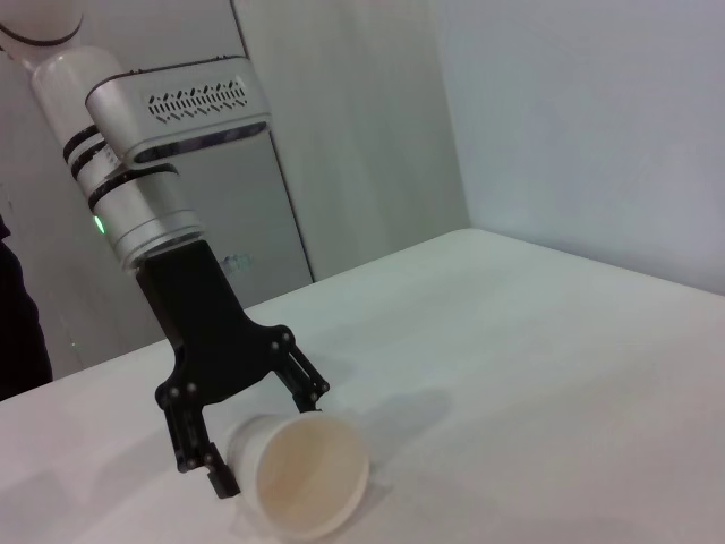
point (197, 388) depth value ... 39.7 cm
distant one of point (414, 154), point (517, 283) ... point (414, 154)
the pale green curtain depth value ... not in this picture
farther object (point (461, 105) | the white cup) ... point (461, 105)
